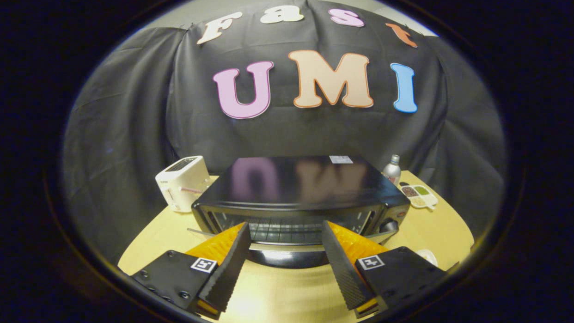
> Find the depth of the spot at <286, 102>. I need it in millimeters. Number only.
581
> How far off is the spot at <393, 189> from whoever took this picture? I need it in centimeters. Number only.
19.0
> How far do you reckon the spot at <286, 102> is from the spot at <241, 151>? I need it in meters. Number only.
0.331
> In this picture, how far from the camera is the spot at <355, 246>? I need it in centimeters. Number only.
8.6
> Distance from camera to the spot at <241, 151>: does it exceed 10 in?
yep
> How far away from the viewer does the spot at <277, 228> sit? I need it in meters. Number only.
0.320
